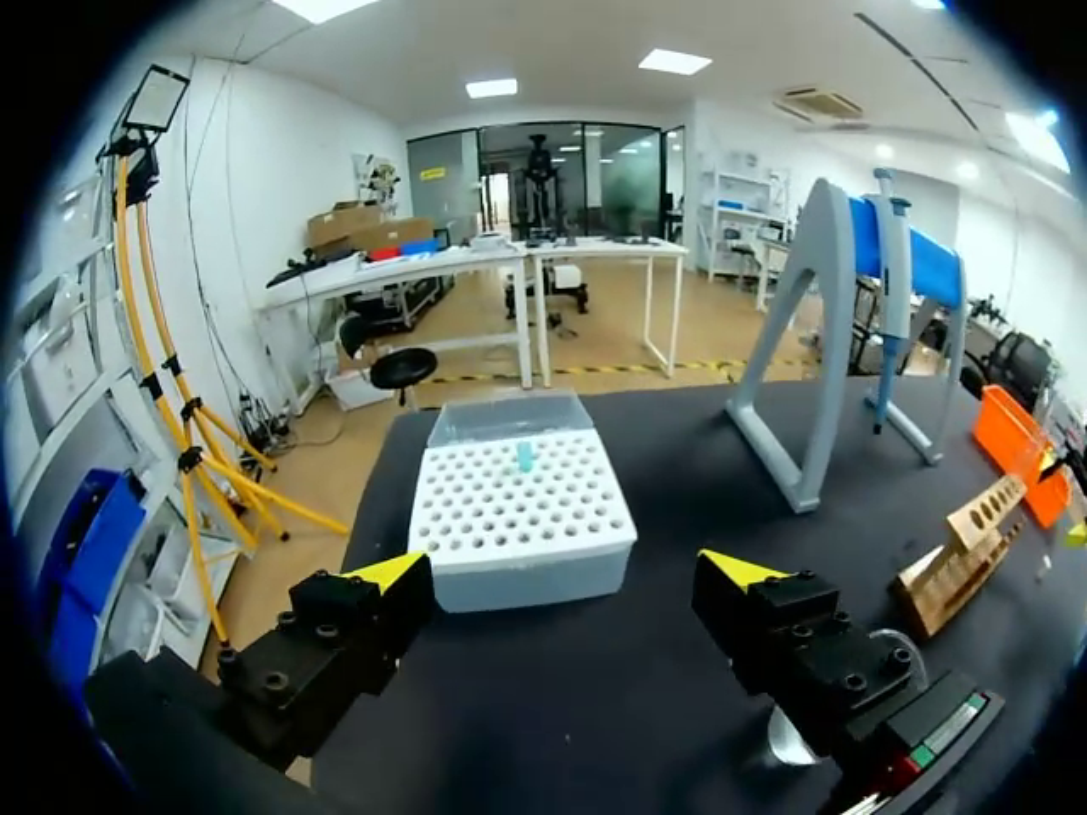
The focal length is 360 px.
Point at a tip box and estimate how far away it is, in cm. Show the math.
Pixel: (517, 510)
Edge pixels: (411, 513), (620, 487)
Apparent span = sqrt((620 - 411)**2 + (513 - 487)**2) = 211 px
Physical span ~ 13.1 cm
Depth = focal length * physical span / apparent span = 360 * 13.1 / 211 = 22.4 cm
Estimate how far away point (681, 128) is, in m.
3.598
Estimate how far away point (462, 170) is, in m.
4.383
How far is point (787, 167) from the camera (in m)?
3.208
